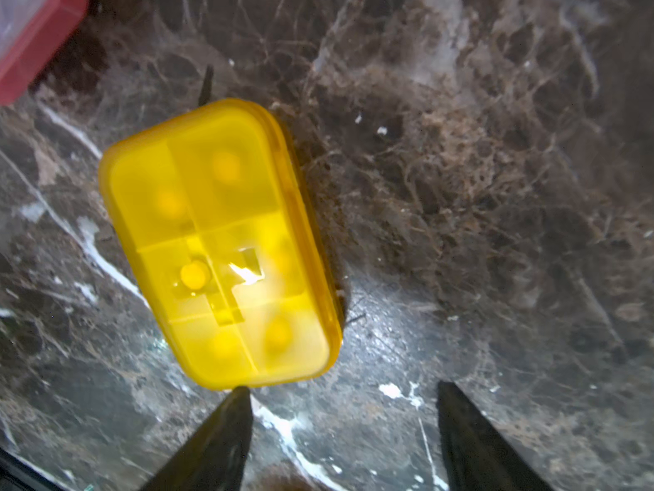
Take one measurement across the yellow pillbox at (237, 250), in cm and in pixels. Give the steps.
Physical span ≈ 7.5 cm
Opposite edges: (142, 289), (314, 219)
Span in the image = √((314 - 142)² + (289 - 219)²) = 186 px
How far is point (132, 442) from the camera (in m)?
0.17
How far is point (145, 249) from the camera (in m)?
0.10
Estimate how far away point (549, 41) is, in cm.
8.5
